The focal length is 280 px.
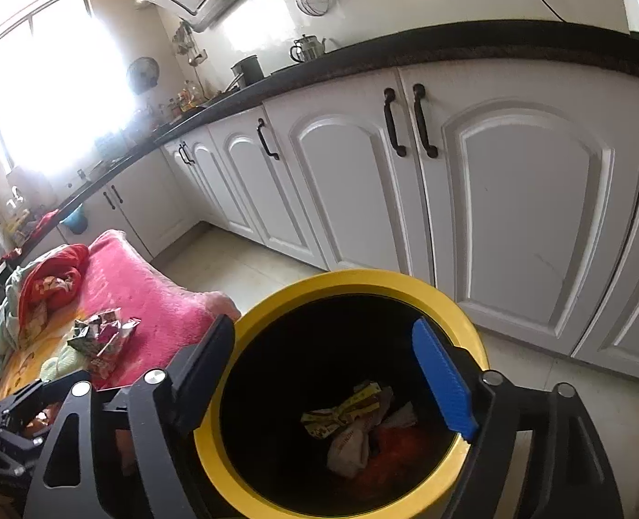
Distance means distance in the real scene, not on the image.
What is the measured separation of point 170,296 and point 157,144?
1544mm

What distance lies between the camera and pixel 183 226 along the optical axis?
1732 millimetres

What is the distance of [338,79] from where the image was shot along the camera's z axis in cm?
44.6

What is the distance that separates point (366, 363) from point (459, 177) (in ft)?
1.091

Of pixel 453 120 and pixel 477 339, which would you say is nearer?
pixel 477 339

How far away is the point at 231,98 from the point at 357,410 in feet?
2.555

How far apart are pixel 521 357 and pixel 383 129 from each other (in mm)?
636

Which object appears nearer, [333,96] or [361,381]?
[361,381]

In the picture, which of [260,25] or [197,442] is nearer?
[197,442]

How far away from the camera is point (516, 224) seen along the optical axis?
39.1 cm

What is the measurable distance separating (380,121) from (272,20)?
1093 millimetres

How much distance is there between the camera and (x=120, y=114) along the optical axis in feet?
5.138

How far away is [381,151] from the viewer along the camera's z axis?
501mm

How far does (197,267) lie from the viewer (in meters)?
1.495

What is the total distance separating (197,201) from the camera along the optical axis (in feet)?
5.206

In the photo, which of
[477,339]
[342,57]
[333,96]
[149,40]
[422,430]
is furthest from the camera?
[149,40]

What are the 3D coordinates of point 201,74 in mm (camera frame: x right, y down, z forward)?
(-899, -1375, 1652)

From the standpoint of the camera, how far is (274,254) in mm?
1329

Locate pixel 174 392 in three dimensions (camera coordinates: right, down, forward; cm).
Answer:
(-4.5, 4.1, 7.2)

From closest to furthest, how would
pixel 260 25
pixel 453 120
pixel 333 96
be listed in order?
pixel 453 120, pixel 333 96, pixel 260 25

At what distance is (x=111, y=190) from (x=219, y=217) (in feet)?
2.417

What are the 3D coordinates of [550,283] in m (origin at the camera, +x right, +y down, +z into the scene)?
(0.429, 0.050, 0.395)

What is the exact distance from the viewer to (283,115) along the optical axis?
0.613 meters
